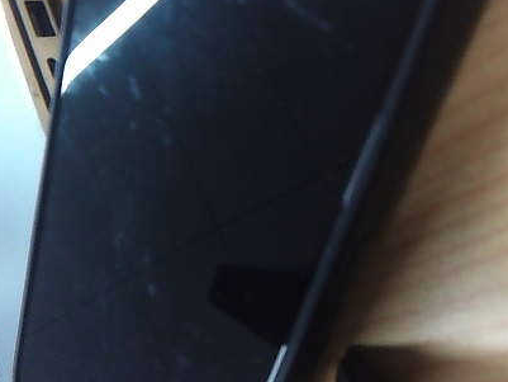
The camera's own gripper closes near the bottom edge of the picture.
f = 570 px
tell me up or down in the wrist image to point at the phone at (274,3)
up
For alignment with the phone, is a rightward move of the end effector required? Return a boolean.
true
